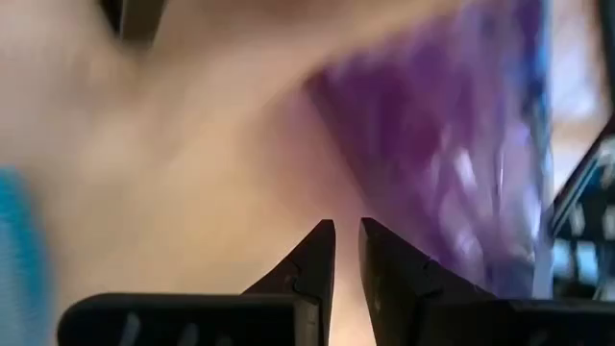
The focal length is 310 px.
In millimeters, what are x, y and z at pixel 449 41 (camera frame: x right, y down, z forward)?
(105, -101, 232)

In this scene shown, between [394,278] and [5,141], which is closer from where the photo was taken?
[394,278]

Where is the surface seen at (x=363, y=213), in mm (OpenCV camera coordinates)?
(30, 21, 173)

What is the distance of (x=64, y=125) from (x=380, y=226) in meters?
0.10

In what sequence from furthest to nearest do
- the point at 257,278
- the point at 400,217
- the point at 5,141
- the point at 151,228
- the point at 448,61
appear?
the point at 448,61 > the point at 400,217 > the point at 257,278 > the point at 151,228 > the point at 5,141

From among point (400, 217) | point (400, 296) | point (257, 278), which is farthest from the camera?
point (400, 217)

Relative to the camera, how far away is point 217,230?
124 mm

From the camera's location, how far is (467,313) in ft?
0.14

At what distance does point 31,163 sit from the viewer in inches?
3.58

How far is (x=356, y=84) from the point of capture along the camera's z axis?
0.565ft

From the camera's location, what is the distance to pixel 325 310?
6.9 cm

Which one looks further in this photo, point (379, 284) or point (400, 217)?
point (400, 217)

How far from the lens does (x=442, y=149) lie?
0.23 m

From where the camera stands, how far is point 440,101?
225 mm

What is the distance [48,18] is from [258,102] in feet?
0.24

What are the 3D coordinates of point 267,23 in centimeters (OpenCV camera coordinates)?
(-1.9, -6.8, 13.9)

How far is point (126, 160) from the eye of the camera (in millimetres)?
105

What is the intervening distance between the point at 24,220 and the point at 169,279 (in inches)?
1.84

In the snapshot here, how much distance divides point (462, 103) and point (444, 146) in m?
0.04

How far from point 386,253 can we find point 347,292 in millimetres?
97

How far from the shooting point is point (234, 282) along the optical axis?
12.8 centimetres

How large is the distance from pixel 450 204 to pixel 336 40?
144 millimetres

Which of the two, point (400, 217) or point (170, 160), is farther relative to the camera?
point (400, 217)
